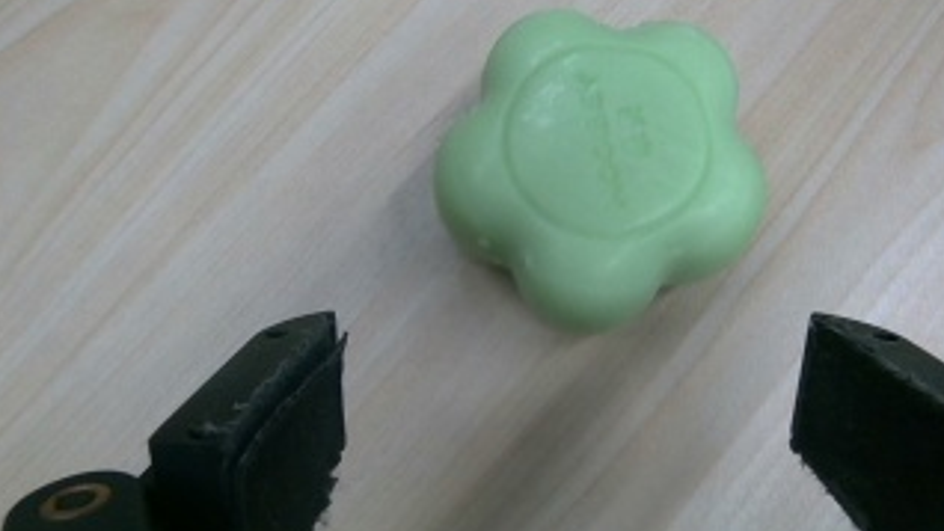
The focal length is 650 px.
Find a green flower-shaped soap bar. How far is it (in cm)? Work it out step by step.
Location: (598, 173)
Opposite edges: (454, 238), (733, 80)
Size in the image = √((733 - 454)² + (238 - 80)²) = 321 px
Actual size ≈ 6.3 cm
Distance from the camera = focal length × actual size / size in the image = 650 × 6.3 / 321 = 12.8 cm
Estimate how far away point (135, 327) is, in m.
0.153
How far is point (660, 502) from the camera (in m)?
0.144
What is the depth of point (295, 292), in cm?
15.3
